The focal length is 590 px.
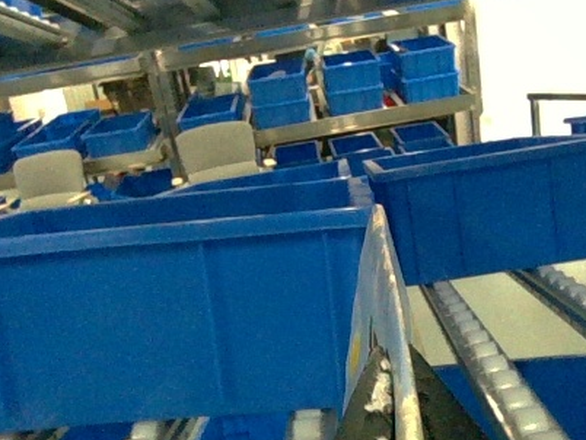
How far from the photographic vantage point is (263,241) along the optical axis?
485mm

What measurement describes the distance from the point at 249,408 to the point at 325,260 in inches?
5.99

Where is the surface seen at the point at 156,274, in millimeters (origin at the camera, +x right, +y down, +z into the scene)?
(-113, 46, 500)

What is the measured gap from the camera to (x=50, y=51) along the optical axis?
1.161m

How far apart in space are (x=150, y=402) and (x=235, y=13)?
77.7cm

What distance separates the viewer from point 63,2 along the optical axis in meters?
0.917

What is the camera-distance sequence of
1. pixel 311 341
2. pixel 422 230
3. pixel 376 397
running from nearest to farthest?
pixel 376 397, pixel 311 341, pixel 422 230

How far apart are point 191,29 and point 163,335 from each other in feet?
2.455

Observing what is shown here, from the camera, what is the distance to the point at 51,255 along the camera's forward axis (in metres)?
0.507

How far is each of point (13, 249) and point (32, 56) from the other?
31.40 inches

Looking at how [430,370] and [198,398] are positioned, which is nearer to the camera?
[430,370]

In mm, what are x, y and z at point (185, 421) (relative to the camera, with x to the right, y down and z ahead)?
(-98, 186, 544)

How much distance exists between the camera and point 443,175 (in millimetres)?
780

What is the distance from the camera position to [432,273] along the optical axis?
80.5cm

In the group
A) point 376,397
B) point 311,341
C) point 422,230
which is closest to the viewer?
point 376,397

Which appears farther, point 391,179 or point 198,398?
point 391,179

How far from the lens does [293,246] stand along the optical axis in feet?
1.586

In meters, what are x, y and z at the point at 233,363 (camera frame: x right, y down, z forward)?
(-0.051, 0.125, 0.513)

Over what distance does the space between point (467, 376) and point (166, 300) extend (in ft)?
0.980

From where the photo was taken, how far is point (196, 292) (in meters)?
0.501

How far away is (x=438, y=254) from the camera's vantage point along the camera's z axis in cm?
79.8

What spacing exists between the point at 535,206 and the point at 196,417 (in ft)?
1.741

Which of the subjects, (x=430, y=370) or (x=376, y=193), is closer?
(x=430, y=370)
